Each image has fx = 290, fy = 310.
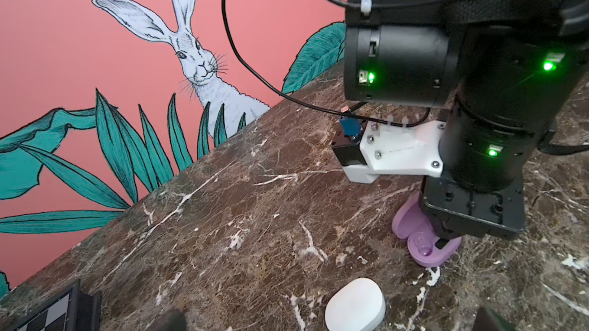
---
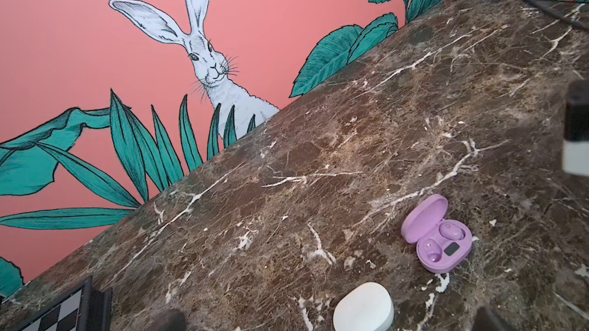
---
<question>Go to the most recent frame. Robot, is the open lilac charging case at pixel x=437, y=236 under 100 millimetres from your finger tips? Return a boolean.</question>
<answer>False</answer>
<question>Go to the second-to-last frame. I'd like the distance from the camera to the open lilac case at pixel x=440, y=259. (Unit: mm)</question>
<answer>286 millimetres</answer>
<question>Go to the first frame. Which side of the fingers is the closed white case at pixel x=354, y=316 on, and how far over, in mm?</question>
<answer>Right by 28 millimetres</answer>
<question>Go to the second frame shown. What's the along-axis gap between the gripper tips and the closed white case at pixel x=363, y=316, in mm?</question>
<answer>119 millimetres</answer>
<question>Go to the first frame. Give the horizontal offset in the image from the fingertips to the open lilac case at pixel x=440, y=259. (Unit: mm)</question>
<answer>Right by 115 millimetres</answer>
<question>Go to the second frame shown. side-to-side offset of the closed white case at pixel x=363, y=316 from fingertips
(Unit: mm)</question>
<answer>Right by 37 millimetres</answer>
